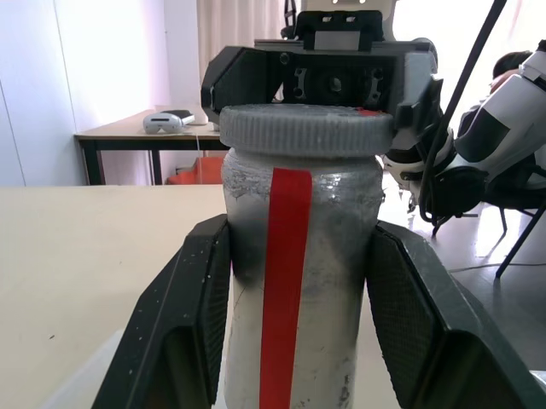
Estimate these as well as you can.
Find the distance between the silvery jar seen at (299, 280) and the camera. Give it in inches. Answer in JSON.
=> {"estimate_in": 3.2}
what is distance of the spot at pixel (286, 148) to the camera
Give it in inches. Answer in JSON.
=> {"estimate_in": 2.9}
Where along the depth axis is the spot at pixel (281, 226), counting from the camera in inches? Answer in JSON.
=> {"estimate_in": 3.1}
